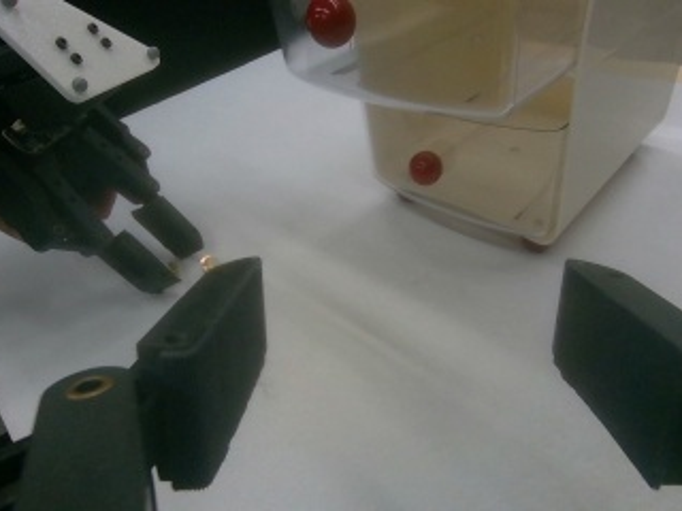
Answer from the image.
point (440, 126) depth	255mm
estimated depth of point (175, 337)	72mm
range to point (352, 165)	369mm
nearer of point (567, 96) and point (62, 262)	point (567, 96)
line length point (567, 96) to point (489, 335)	117mm
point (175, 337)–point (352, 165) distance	311mm
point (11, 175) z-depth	218mm
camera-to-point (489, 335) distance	223mm
